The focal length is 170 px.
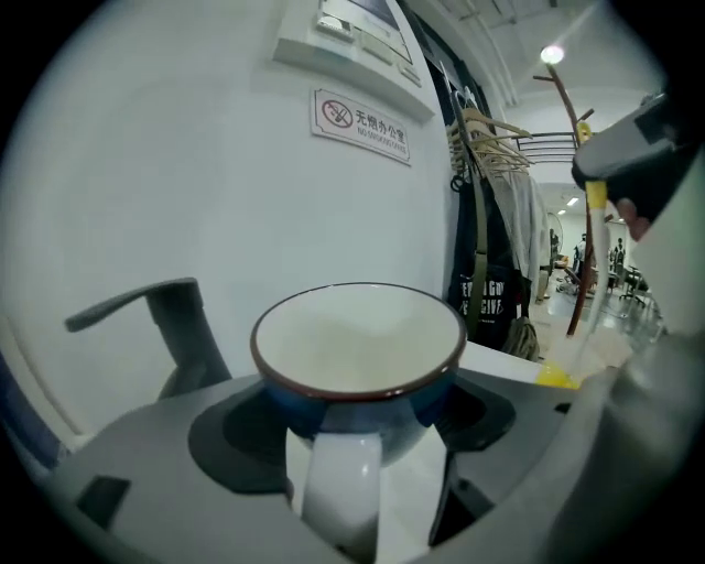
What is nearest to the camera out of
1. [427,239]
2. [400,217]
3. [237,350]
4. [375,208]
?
[237,350]

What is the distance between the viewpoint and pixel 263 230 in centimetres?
19.8

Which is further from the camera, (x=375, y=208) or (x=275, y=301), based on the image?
(x=375, y=208)

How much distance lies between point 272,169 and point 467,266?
472mm

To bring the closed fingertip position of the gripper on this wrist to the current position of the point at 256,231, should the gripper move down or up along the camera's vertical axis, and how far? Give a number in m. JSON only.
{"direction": "up", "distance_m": 0.121}

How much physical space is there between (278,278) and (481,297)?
0.467m

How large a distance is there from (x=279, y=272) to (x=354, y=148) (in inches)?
10.10

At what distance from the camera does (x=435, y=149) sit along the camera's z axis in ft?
1.247

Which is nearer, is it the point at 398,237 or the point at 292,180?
the point at 292,180

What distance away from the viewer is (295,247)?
22.7 cm

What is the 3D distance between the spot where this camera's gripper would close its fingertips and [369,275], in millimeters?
216

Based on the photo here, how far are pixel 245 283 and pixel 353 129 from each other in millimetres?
325

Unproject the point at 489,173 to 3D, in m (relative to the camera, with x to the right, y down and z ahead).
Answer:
(0.382, -0.314, 0.341)

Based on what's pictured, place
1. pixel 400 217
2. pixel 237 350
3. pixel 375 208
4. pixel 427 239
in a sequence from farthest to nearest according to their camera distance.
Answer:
pixel 427 239 → pixel 400 217 → pixel 375 208 → pixel 237 350

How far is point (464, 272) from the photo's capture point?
400 mm

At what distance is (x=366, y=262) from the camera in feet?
1.002

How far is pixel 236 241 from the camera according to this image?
0.589 feet

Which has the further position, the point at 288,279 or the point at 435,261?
the point at 435,261

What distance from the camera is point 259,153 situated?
172mm

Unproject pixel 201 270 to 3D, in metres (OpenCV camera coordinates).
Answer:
(-0.186, -0.016, 0.158)

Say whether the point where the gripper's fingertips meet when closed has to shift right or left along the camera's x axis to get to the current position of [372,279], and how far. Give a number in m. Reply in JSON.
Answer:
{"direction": "right", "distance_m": 0.027}

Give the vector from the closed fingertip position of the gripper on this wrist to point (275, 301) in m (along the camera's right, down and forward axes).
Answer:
(-0.119, -0.029, 0.110)

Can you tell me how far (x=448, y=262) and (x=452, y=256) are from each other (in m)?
0.022

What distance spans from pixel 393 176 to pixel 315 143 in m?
0.180

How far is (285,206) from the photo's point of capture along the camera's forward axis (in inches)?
8.22

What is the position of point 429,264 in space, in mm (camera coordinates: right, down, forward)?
(202, -52, 428)

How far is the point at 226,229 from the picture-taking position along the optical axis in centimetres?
17.0
